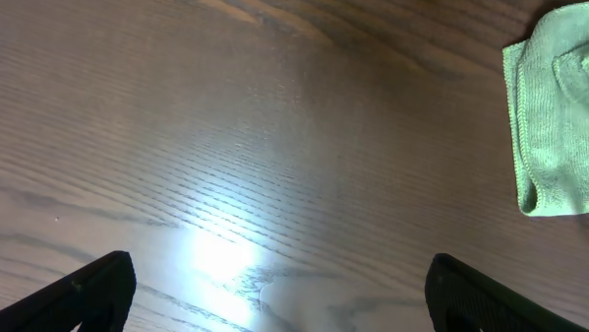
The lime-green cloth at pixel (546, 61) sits 23.2 centimeters from the camera.
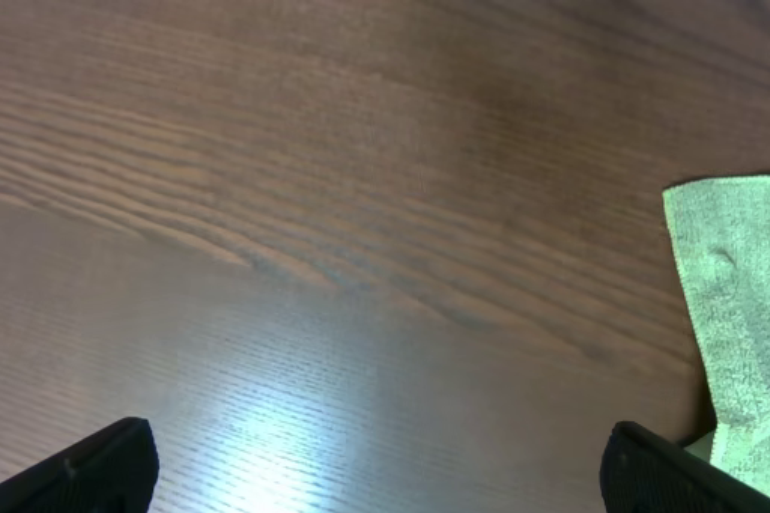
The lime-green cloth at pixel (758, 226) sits 30.2 centimeters from the camera.
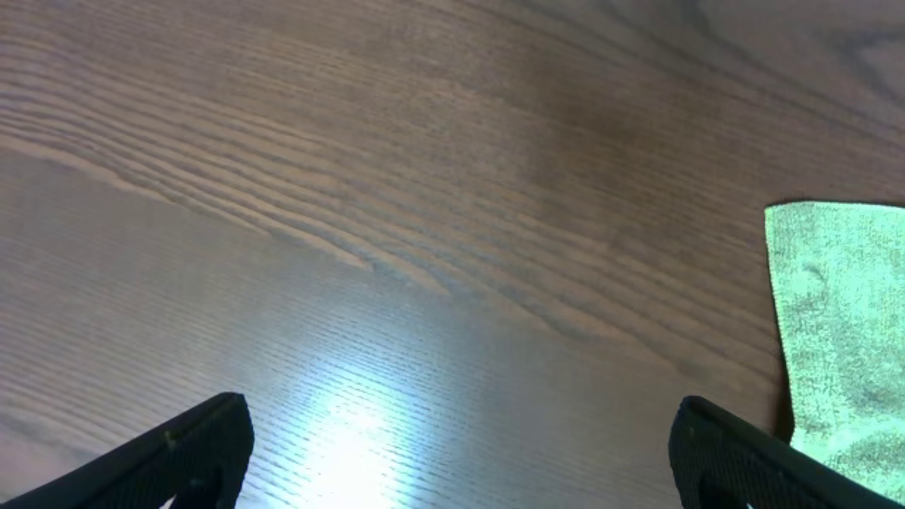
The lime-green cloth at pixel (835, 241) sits 30.7 centimeters from the camera.
